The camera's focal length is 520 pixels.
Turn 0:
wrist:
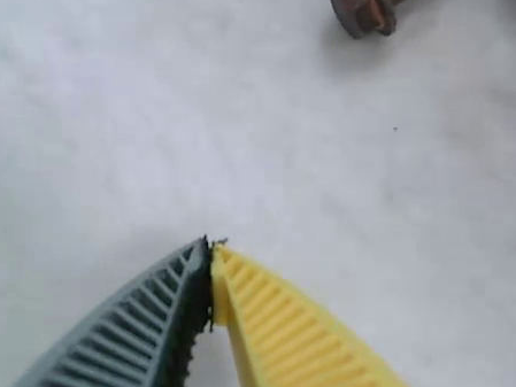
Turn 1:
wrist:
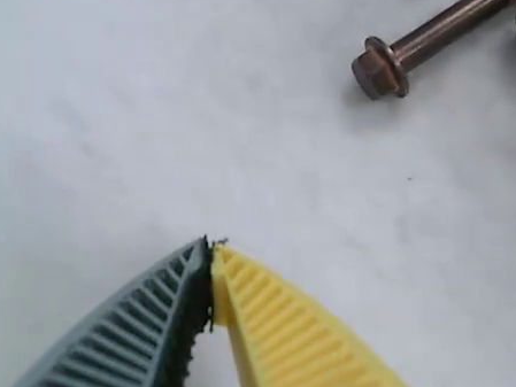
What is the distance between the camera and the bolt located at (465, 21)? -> roughly 0.149 metres
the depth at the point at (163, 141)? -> roughly 0.183 metres
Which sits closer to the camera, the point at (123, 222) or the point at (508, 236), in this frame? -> the point at (508, 236)
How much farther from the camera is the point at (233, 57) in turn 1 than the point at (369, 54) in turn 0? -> 0.036 metres
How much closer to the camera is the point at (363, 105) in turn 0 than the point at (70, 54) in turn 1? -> 0.060 metres
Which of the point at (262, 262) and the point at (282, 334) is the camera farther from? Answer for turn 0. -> the point at (262, 262)
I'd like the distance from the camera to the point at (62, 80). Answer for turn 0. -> roughly 0.173 metres
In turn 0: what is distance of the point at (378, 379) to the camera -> roughly 0.088 metres
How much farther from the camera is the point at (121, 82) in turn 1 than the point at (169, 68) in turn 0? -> 0.030 metres
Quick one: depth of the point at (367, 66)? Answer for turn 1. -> roughly 0.156 metres
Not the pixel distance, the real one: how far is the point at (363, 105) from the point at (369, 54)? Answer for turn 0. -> roughly 0.014 metres
